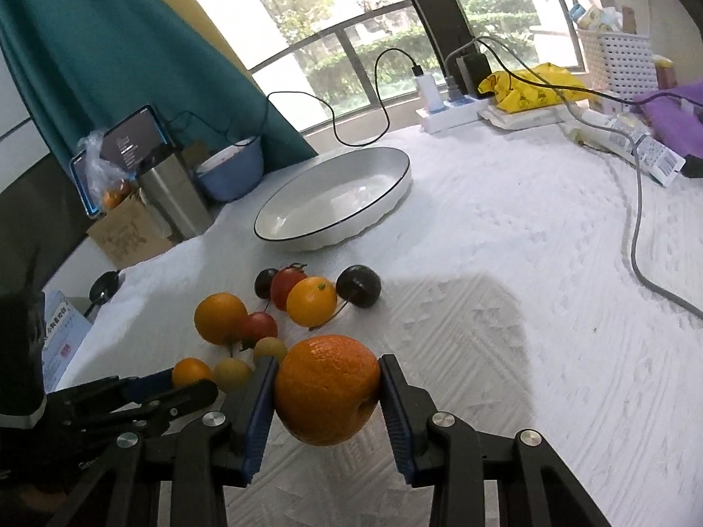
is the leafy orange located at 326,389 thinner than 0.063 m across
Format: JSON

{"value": true}

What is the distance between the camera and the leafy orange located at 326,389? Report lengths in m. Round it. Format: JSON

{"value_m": 0.09}

